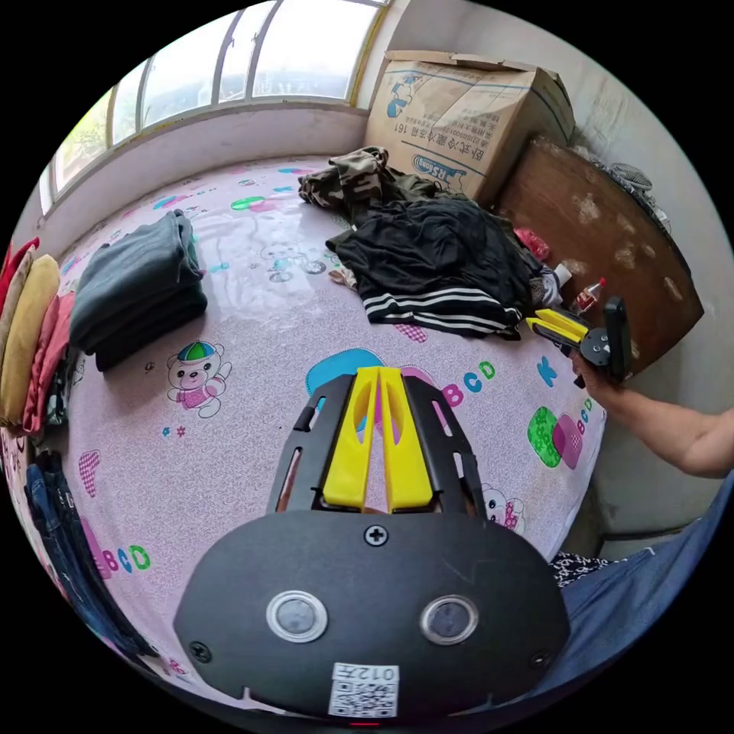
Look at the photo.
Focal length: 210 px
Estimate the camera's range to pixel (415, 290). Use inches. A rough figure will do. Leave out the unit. 18
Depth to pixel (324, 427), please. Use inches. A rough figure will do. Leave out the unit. 3
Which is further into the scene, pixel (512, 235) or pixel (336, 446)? pixel (512, 235)
